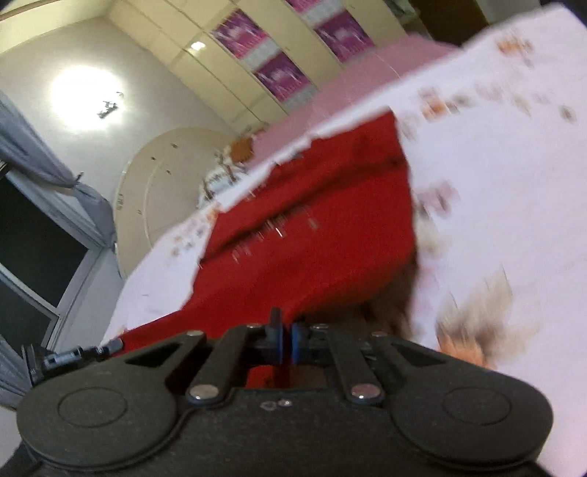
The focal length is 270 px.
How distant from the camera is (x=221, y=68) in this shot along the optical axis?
2.239 metres

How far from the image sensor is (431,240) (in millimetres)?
221

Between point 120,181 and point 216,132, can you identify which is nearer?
point 120,181

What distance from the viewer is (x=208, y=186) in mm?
1666

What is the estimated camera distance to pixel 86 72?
141.2cm

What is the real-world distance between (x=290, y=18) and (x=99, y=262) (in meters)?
2.485

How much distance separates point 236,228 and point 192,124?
88.51 inches

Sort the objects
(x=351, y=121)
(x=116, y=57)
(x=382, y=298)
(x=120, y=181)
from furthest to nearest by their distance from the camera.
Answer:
(x=116, y=57) > (x=120, y=181) > (x=351, y=121) > (x=382, y=298)

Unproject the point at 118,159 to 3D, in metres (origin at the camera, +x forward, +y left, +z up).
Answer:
(1.562, 1.172, 0.641)

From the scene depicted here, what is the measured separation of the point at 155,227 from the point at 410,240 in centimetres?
166.8

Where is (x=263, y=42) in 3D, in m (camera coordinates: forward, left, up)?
(2.013, 0.223, 1.968)

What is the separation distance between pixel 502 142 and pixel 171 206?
1.855m

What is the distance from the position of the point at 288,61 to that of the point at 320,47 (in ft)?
1.093

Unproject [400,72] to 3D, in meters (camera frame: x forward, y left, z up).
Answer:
(1.025, -0.537, 0.858)

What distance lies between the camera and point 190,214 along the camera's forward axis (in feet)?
6.078

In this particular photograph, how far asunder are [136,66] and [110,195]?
1.510 meters

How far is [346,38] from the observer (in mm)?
1911

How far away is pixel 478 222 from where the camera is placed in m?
0.191

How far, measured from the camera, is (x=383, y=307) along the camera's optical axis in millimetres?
215

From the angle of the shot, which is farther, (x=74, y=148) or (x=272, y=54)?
(x=272, y=54)

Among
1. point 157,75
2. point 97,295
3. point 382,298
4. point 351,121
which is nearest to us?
point 382,298

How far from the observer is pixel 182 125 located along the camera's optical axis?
2155mm

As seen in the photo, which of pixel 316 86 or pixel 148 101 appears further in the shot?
pixel 316 86
